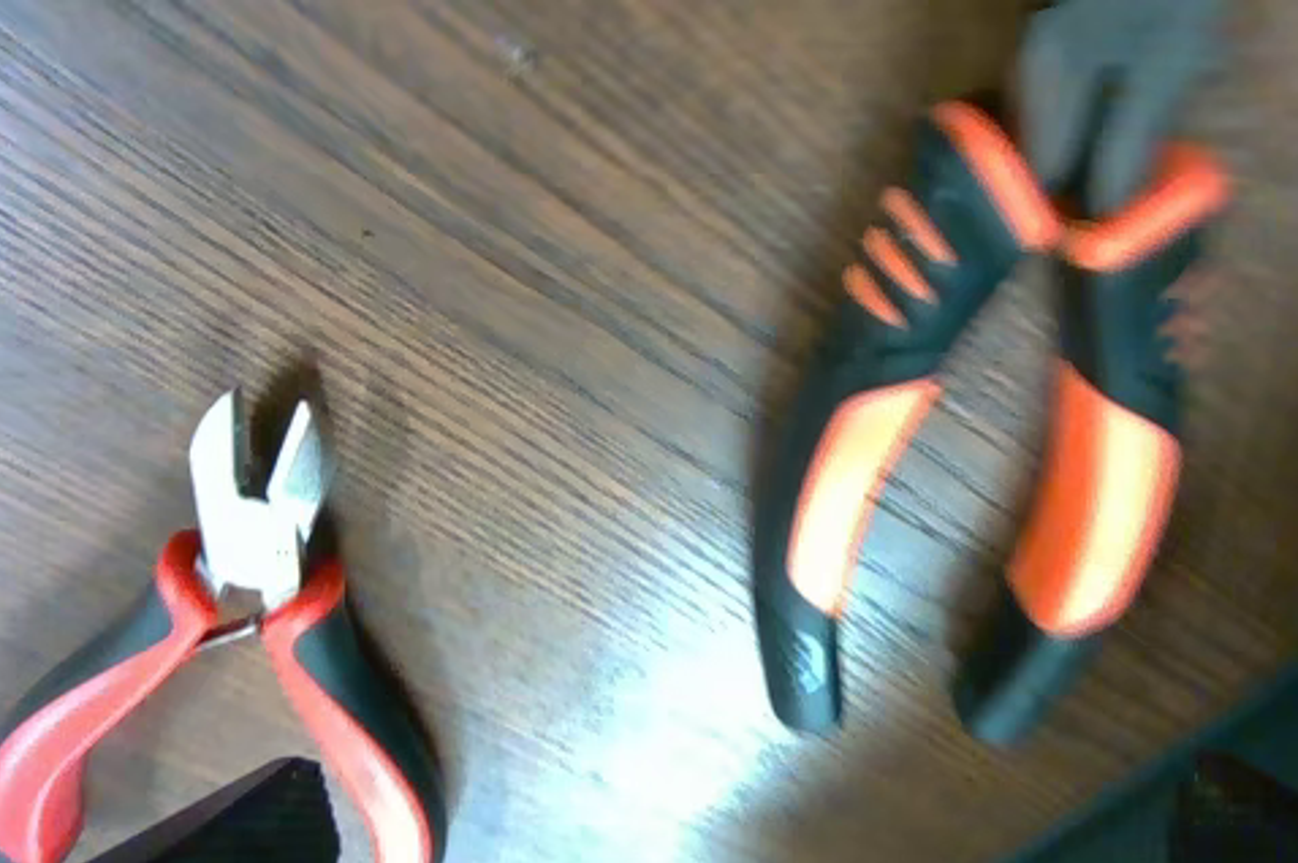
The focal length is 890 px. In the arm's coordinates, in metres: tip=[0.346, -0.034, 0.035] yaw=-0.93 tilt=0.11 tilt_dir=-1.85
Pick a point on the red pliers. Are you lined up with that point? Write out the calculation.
Red pliers: at (245, 552)
Spot straight below the gripper: (729, 538)
Gap right in the picture ≈ -0.068 m
Gap up in the picture ≈ 0.008 m
Picture right, in the arm's axes = (cos(yaw), sin(yaw)) = (cos(-0.93), sin(-0.93)) = (0.598, -0.802)
Picture up, in the arm's axes = (-sin(yaw), cos(yaw)) = (0.802, 0.598)
Move = gap right * picture right + gap up * picture up = -0.068 * (0.598, -0.802) + 0.008 * (0.802, 0.598) = (-0.034, 0.059) m
New position = tip + move = (0.346, -0.034) + (-0.034, 0.059) = (0.312, 0.025) m
Length of the move = sqrt((-0.034)^2 + 0.059^2) = 0.068 m
Lined up (within 0.02 m)? 0.068 >= 0.02, so no
